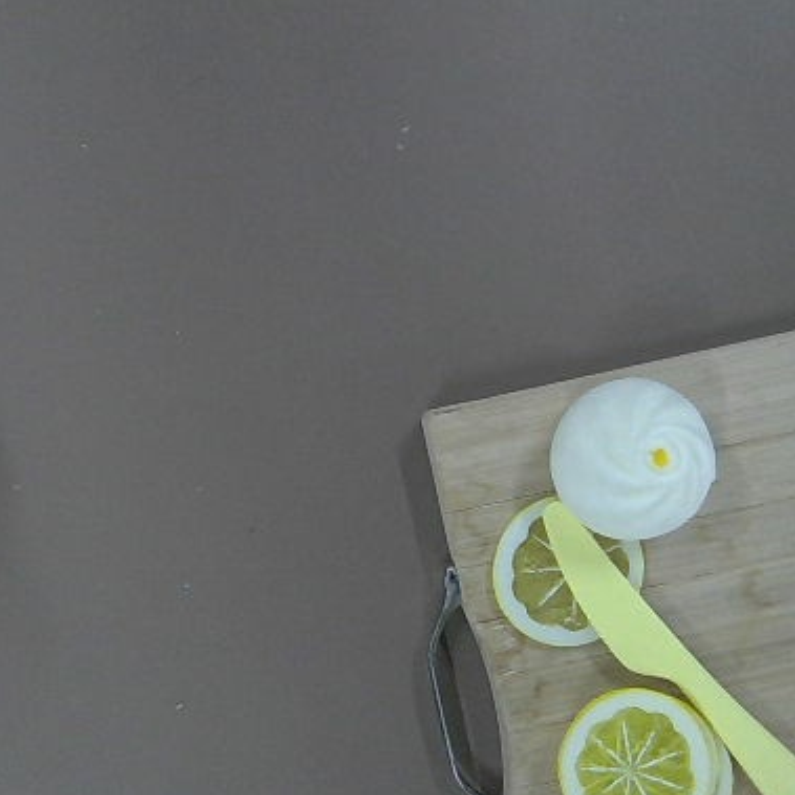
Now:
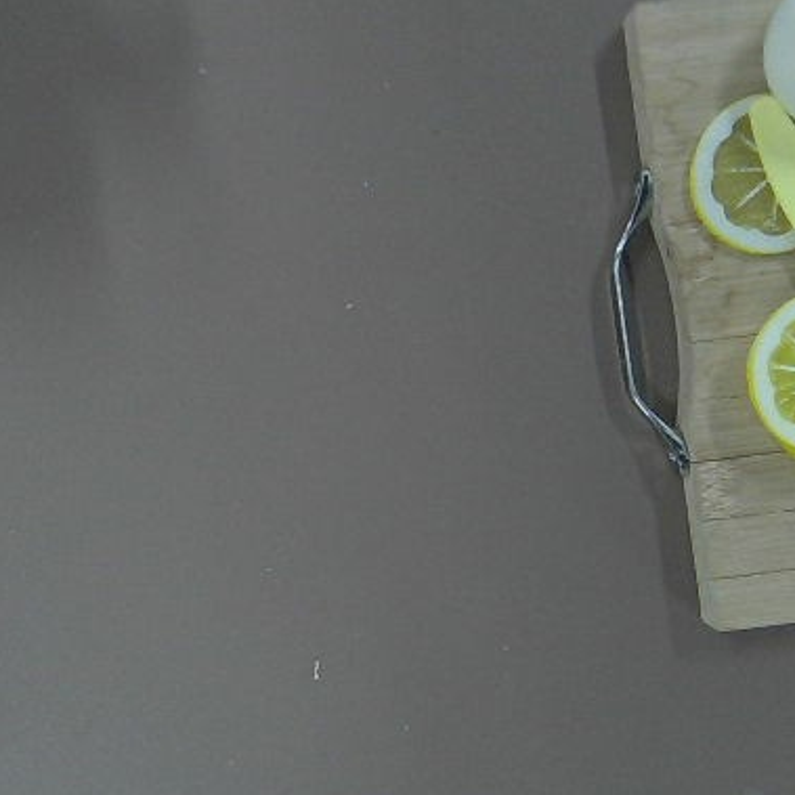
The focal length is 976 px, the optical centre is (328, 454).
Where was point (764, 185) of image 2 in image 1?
[562, 584]
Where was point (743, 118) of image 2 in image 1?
[537, 521]
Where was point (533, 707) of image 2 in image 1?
out of view
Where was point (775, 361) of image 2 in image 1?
[582, 763]
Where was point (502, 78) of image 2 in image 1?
[311, 476]
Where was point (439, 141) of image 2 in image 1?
[255, 540]
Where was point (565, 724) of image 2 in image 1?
out of view
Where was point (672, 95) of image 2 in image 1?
[470, 498]
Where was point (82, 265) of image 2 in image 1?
out of view
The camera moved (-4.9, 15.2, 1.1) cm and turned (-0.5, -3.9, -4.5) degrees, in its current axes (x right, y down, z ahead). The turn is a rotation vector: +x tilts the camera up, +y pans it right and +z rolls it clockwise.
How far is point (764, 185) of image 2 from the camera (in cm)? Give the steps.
Same point in image 1: (562, 584)
Lens distortion: small
Without the rotation = (562, 584) rotated by (0.5, 3.9, 4.5) degrees = (622, 599)
Shift in y = 599 − 185 = 414 px
Pixels from centre = 599 − 454 = 145 px
Depth = (focal length × move down − pixels from centre × move ahead) / shift = (976 × 15.2 − 145 × 1.1) / 414 = (14835.2 − 159.5) / 414 = 14675.7 / 414 = 35.4 cm
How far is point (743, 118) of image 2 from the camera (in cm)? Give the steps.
Same point in image 1: (537, 521)
Lens distortion: small
Without the rotation = (537, 521) rotated by (0.5, 3.9, 4.5) degrees = (602, 533)
Shift in y = 533 − 118 = 415 px
Pixels from centre = 533 − 454 = 79 px
Depth = (focal length × move down − pixels from centre × move ahead) / shift = (976 × 15.2 − 79 × 1.1) / 415 = (14835.2 − 86.9) / 415 = 14748.3 / 415 = 35.5 cm
